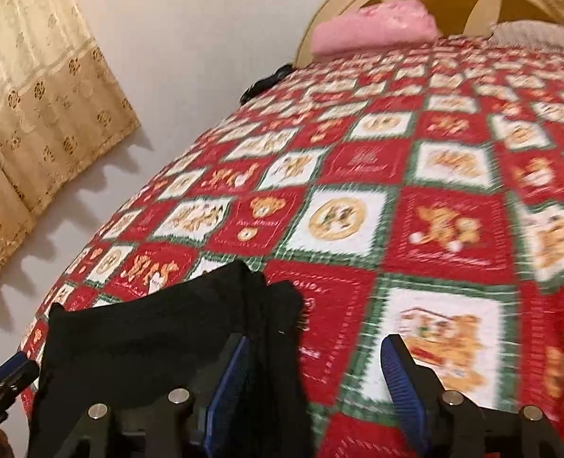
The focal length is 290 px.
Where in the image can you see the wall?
(196,32)
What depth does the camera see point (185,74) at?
Approximately 1487 millimetres
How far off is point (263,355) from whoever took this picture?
Approximately 161 millimetres
